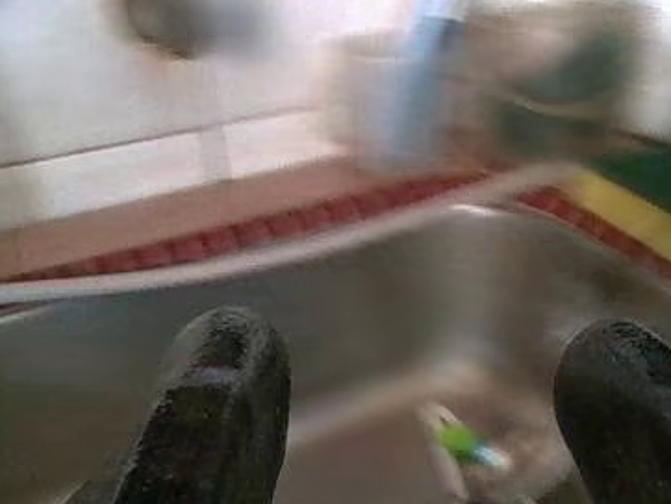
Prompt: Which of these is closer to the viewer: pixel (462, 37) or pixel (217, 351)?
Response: Pixel (217, 351) is closer to the camera.

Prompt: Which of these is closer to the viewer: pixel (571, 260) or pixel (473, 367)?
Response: Pixel (571, 260) is closer to the camera.

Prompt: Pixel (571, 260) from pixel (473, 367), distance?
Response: Somewhere around 0.109 m.

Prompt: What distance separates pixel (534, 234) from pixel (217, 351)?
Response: I'd say 0.375 m.

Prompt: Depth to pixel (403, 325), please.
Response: 0.474 m from the camera.

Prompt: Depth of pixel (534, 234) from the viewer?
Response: Maybe 0.440 m.

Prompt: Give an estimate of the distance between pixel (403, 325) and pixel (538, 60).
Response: My estimate is 0.178 m.

